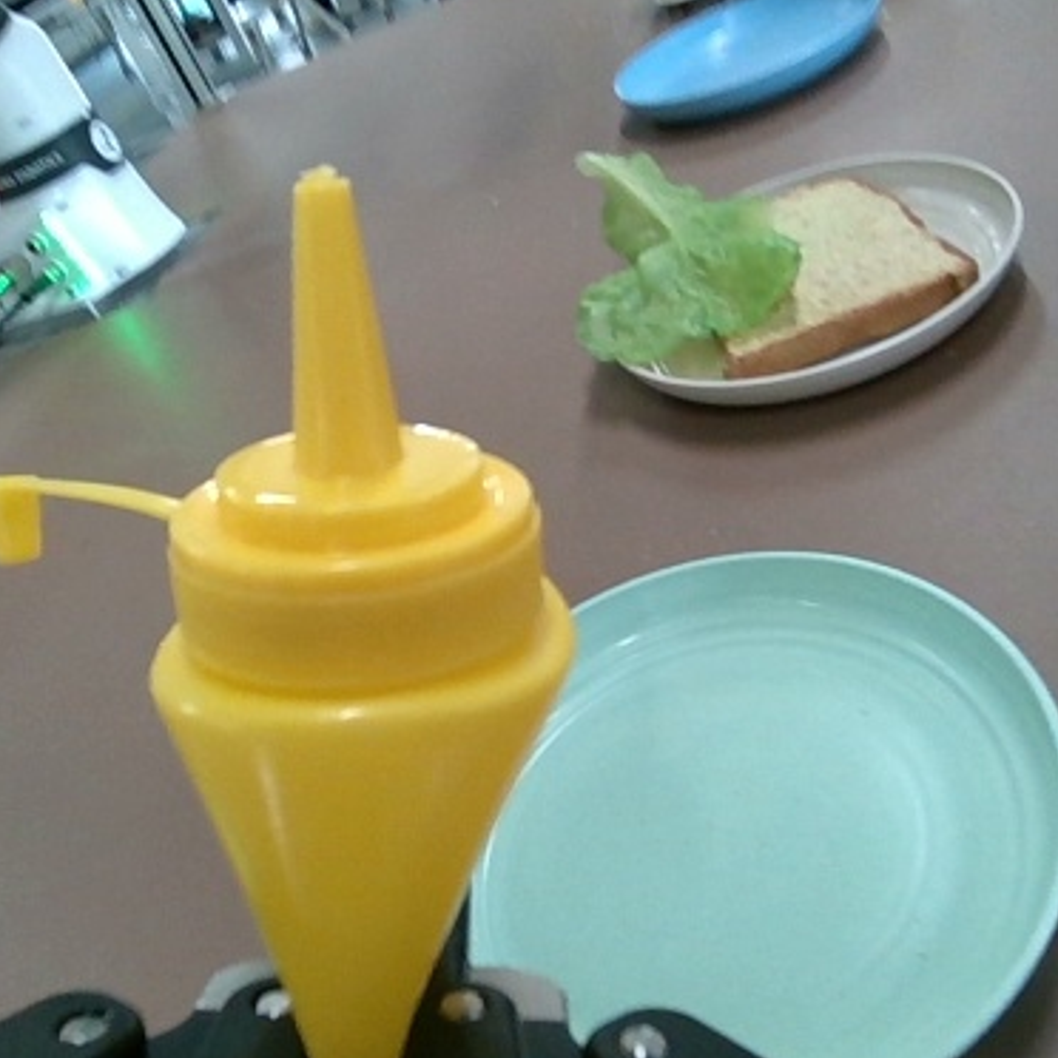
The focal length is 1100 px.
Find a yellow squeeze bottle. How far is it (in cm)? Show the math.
Position in the image: (354, 678)
Edges: (190, 770), (547, 582)
Size in the image = √((547 - 190)² + (770 - 582)²) = 403 px
True size ≈ 3.9 cm
Distance from the camera = focal length × true size / size in the image = 1100 × 3.9 / 403 = 10.6 cm
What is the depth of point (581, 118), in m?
0.901
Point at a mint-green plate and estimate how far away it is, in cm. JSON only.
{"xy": [792, 820], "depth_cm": 32.0}
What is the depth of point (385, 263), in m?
0.829
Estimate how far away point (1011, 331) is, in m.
0.465
